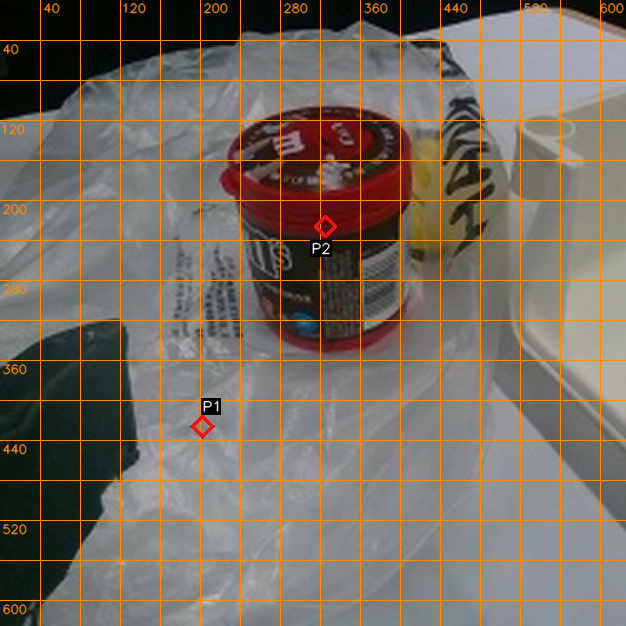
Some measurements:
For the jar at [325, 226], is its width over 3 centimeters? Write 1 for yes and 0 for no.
1

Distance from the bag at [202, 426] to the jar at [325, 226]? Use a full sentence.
The direct distance between the jar at [325, 226] and the bag at [202, 426] works out to 7.3 centimeters.

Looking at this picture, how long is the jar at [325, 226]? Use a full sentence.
Along its longest axis, the jar at [325, 226] measures 9.1 centimeters.

